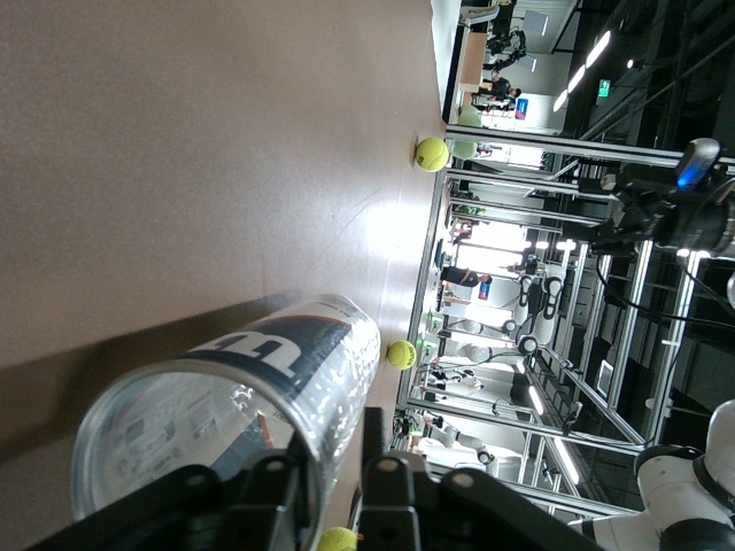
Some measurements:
From the camera's point of view, is the tennis ball seen at (432,152) or the can seen at (294,372) farther away? The tennis ball
I'd like to know the width of the tennis ball seen at (432,152). Answer in m. ~0.066 meters
